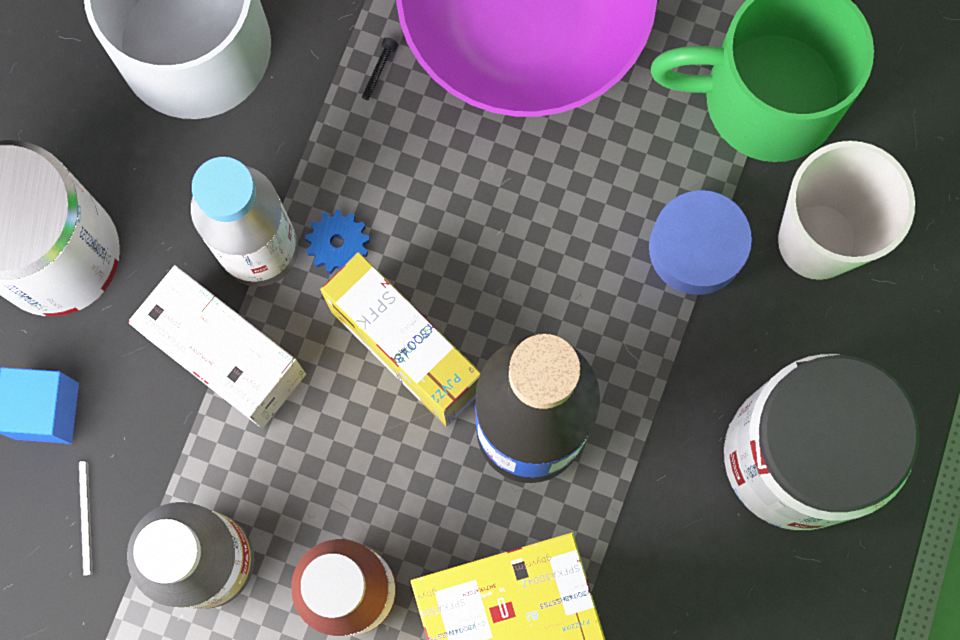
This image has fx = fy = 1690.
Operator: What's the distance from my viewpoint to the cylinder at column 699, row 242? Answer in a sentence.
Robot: The cylinder at column 699, row 242 has a depth from the camera of 94.1 cm.
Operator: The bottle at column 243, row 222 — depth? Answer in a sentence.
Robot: Along the camera's viewing axis, the bottle at column 243, row 222 is 84.9 cm out.
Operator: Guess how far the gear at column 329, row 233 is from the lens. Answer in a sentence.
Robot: By my estimate, the gear at column 329, row 233 is 96.0 cm from the camera.
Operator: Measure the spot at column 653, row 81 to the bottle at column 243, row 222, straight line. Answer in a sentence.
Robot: The spot at column 653, row 81 and the bottle at column 243, row 222 are 27.3 cm apart.
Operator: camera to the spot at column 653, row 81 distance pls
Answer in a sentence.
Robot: The spot at column 653, row 81 has a depth from the camera of 98.3 cm.
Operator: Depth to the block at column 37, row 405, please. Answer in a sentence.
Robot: The image puts the block at column 37, row 405 at a depth of 90.7 cm.
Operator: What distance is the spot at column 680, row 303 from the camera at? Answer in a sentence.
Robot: The depth at the spot at column 680, row 303 is 96.0 cm.
